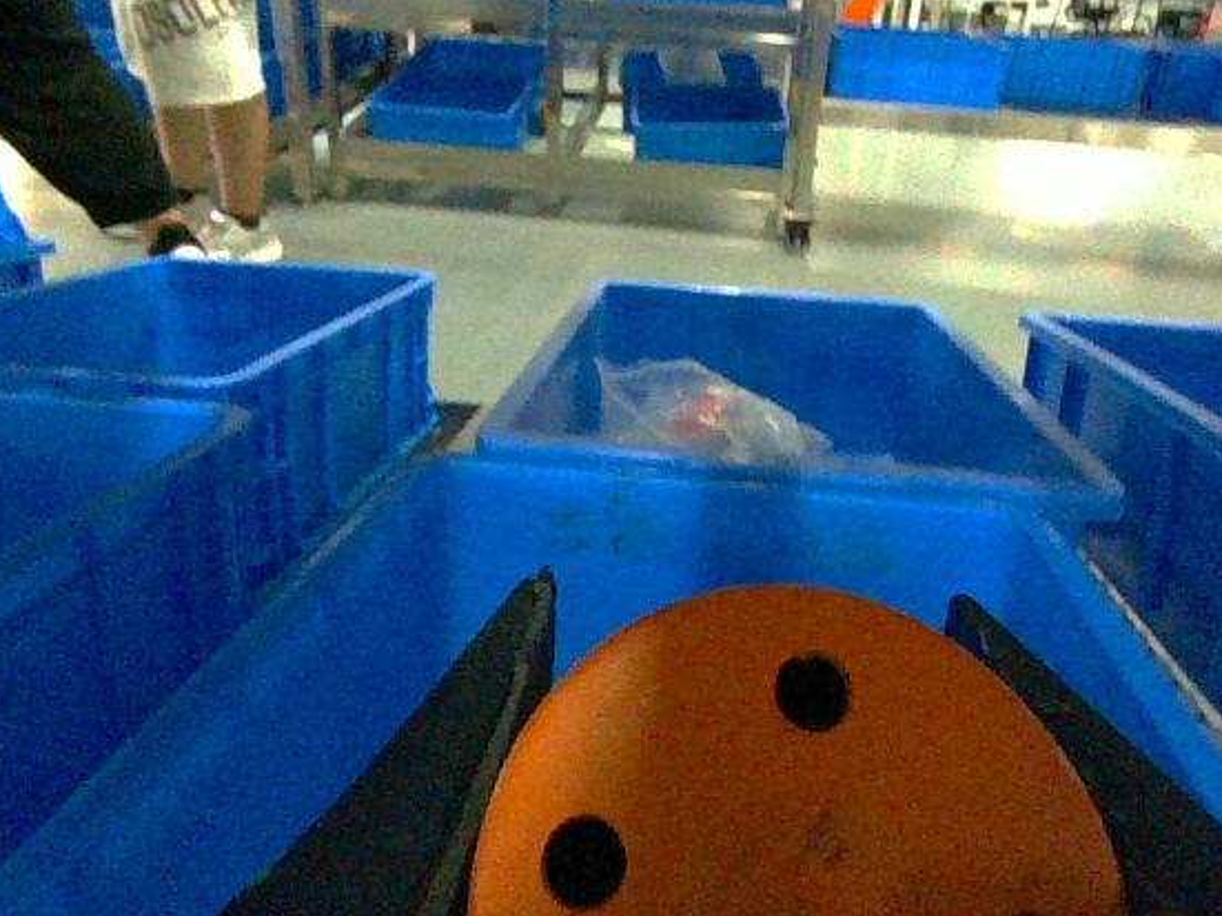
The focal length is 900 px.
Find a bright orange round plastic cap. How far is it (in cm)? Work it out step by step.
Location: (770, 750)
Edge pixels: (513, 751), (1058, 751)
Span in pixels = 1058 - 513 = 545 px
Actual span ≈ 4.0 cm
Distance = focal length × actual span / span in pixels = 900 × 4.0 / 545 = 6.6 cm
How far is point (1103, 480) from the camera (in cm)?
48.0
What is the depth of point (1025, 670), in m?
0.080
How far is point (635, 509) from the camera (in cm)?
46.2
